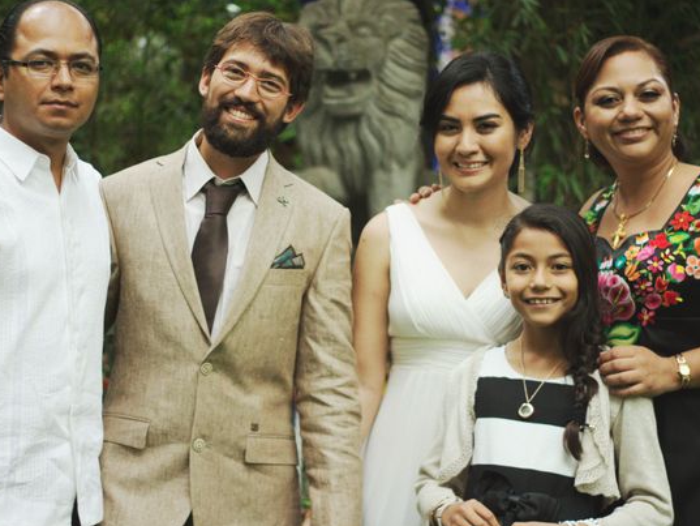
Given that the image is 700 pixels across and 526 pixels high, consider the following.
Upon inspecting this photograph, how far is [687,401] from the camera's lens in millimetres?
2776

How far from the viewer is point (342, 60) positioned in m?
5.82

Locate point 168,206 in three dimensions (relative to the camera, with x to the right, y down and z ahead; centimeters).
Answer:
(-43, -13, 269)

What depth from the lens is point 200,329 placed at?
102 inches

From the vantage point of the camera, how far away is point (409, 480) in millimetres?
2957

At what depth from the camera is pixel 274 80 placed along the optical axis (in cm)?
277

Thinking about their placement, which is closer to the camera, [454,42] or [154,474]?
[154,474]

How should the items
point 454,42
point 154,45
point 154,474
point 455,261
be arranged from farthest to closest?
point 154,45
point 454,42
point 455,261
point 154,474

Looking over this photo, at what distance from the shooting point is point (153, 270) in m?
2.63

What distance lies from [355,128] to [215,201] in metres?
3.24

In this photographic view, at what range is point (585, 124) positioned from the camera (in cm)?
305

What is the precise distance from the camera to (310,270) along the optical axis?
9.00ft

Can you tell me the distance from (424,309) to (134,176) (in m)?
0.82

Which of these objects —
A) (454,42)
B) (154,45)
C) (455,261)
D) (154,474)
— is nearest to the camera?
(154,474)

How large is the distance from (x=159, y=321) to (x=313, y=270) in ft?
1.30

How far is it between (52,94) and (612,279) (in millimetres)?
1426

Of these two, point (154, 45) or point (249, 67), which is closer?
point (249, 67)

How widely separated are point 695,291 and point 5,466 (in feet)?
5.45

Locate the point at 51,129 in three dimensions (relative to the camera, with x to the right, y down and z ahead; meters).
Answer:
(-0.65, -0.29, 2.47)

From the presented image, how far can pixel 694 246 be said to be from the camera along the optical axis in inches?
110

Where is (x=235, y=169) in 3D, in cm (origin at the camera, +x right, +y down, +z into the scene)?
(-28, -23, 280)

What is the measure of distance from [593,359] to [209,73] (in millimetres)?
1175

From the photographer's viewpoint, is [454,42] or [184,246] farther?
[454,42]
